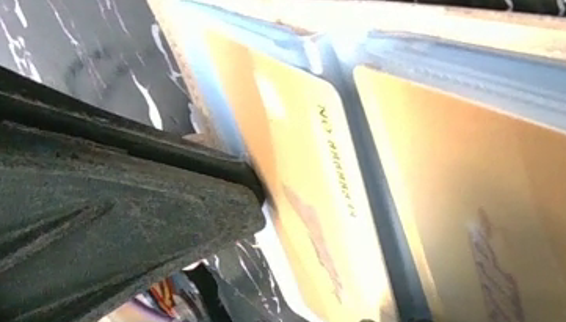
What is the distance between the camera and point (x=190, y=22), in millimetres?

The depth is 166 mm.

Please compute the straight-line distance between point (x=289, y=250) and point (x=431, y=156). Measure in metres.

About 0.085 m, straight-line.

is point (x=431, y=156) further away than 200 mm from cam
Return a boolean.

False

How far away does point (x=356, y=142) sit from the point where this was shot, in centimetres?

That's 12.0 cm.

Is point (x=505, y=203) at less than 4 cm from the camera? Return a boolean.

False

